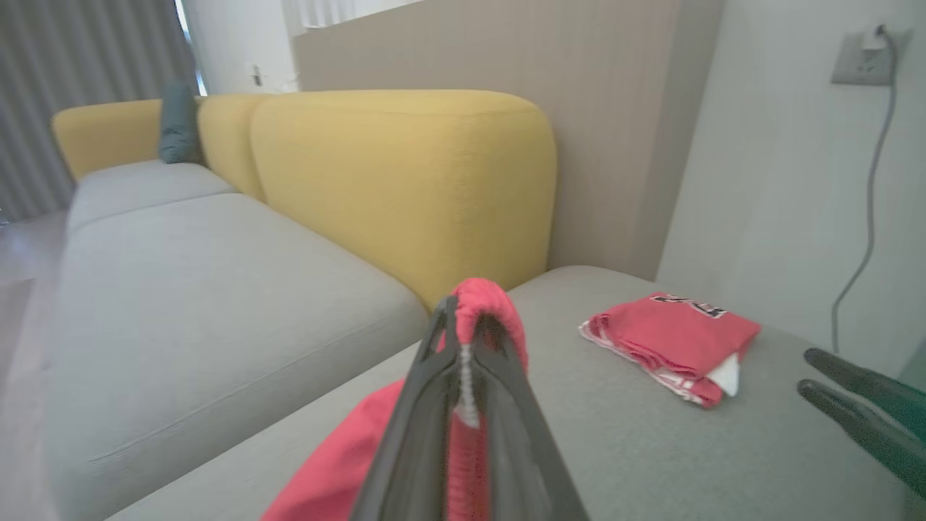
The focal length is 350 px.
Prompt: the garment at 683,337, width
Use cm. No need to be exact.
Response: Roughly 17cm.

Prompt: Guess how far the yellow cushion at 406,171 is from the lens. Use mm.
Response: 655mm from the camera.

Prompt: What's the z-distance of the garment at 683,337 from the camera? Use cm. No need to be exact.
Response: Somewhere near 45cm.

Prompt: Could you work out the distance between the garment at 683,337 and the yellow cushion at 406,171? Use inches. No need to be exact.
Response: The distance is about 20in.

